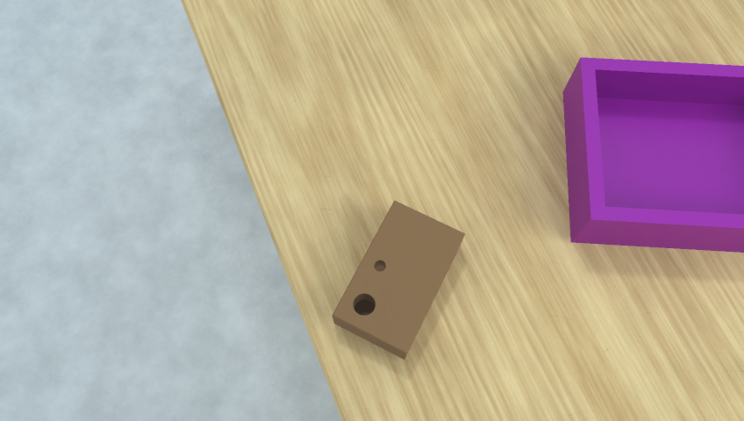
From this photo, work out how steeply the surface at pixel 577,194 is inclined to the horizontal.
90°
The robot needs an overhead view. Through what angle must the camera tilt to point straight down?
21°
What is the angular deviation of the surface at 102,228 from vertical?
90°
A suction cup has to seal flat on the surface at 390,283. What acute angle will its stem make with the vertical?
0°
